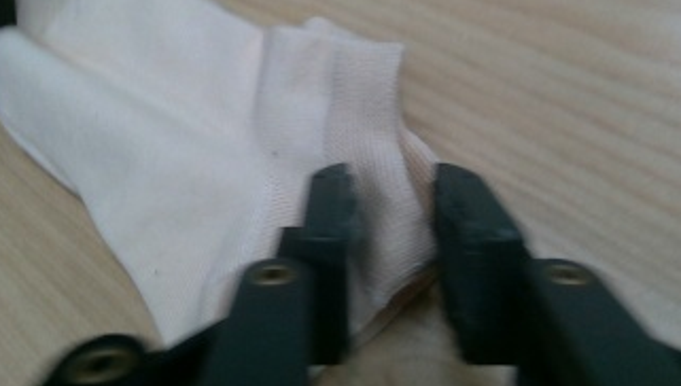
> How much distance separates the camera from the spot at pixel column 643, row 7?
13.5 centimetres.
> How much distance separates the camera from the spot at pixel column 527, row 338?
6.7 centimetres.
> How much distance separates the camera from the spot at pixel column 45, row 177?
15.2 centimetres.
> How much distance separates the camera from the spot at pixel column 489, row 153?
12.3 centimetres.
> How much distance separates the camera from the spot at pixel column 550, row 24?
13.9 centimetres.
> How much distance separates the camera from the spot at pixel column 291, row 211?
10.0 centimetres.
